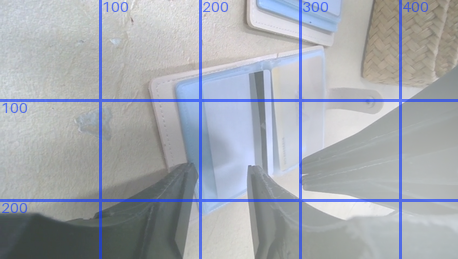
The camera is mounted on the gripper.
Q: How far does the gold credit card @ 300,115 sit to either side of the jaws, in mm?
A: right 66
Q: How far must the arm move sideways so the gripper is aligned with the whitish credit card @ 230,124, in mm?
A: right 6
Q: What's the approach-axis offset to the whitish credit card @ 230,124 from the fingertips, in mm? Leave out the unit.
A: 29
